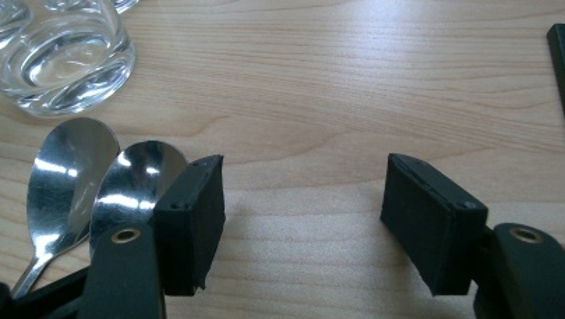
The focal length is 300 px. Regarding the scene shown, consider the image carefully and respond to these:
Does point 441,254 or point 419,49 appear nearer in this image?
point 441,254

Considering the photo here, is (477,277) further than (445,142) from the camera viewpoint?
No

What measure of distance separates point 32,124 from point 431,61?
0.636ft

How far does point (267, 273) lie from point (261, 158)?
0.149ft

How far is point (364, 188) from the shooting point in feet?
0.372

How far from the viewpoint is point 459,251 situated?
66 millimetres

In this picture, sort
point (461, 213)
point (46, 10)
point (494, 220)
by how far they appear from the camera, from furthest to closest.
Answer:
point (46, 10) → point (494, 220) → point (461, 213)

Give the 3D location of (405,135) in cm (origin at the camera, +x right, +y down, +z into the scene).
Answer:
(5.0, -1.0, 12.5)

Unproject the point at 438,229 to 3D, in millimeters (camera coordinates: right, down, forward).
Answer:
(35, 16, 68)

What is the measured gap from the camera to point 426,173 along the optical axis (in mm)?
79

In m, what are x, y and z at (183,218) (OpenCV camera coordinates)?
(-0.021, 0.013, 0.065)

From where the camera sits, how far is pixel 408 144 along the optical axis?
122mm

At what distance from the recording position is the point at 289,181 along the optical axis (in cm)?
11.7

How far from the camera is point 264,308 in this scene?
0.310 feet

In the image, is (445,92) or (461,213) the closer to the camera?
(461,213)

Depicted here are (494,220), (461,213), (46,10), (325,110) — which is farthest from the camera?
(46,10)

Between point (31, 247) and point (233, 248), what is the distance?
0.076 meters

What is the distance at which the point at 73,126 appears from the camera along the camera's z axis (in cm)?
11.2

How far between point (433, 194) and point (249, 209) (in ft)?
0.211

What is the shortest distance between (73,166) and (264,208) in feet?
0.229

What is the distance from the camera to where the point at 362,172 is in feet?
0.385

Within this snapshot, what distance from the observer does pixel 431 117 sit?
0.421ft

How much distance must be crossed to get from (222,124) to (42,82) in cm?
9.3
